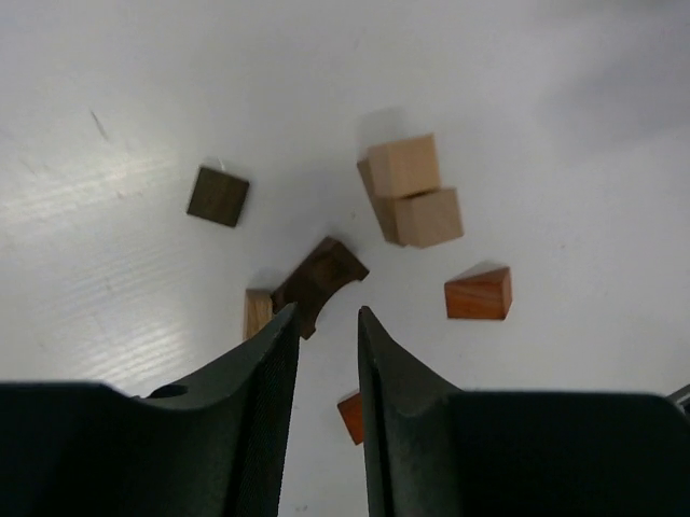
**How far does the camera sit from the surface at column 79, row 115? Use mm. Digits only.**
233

**Which is nearer to the camera, would you say: the surface at column 295, row 315 or the surface at column 580, row 63?**
surface at column 295, row 315

**Along the viewing direction, how far away is the surface at column 657, row 380? Use mm. Digits only.**
409

